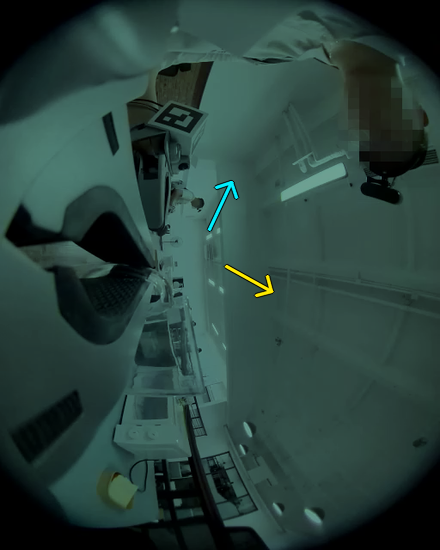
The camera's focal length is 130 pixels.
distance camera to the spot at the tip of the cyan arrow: 284 centimetres
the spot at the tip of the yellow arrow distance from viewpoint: 332 centimetres
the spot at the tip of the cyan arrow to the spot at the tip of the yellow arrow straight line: 299 centimetres
